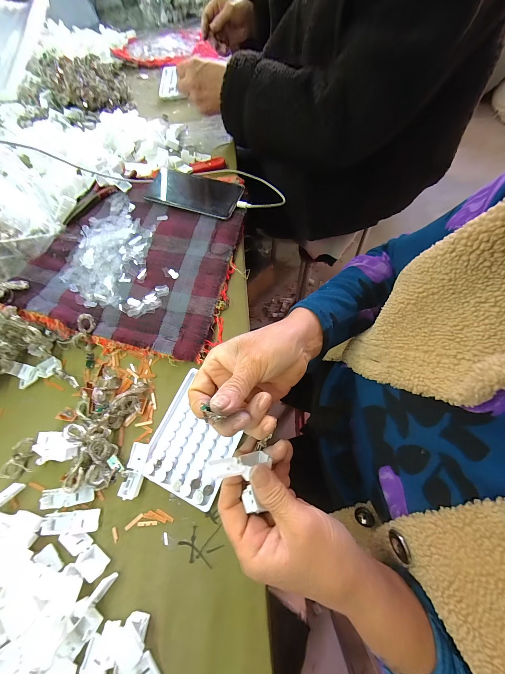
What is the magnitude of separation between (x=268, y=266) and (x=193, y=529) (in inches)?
41.45

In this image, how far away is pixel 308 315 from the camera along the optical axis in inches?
9.95

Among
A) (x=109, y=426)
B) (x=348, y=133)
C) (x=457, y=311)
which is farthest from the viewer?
(x=348, y=133)

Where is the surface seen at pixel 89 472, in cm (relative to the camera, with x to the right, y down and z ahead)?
(-17.7, 14.7, 27.8)

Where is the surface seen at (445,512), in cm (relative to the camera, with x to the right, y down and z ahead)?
(14.9, 13.5, 19.7)

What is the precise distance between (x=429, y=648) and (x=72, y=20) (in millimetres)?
1495

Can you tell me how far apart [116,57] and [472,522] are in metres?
1.139

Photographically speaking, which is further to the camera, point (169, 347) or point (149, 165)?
point (149, 165)

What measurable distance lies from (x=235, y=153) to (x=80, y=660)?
28.79 inches

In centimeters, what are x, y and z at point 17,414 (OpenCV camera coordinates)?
(-30.4, 10.0, 33.0)

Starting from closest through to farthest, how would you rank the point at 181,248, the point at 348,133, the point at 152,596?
the point at 152,596, the point at 181,248, the point at 348,133

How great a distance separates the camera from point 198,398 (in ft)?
0.712

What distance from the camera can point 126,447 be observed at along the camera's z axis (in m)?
0.303

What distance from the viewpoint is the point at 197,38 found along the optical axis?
717 mm

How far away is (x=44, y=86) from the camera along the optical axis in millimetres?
560

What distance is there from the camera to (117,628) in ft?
0.757

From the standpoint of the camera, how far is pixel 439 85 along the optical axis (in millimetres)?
410

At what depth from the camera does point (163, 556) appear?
0.259 metres

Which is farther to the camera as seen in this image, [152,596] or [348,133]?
[348,133]

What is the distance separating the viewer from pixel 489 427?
183 millimetres

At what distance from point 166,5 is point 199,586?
4.516ft

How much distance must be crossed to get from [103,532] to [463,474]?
1.125 feet

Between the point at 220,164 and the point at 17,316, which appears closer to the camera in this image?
the point at 17,316
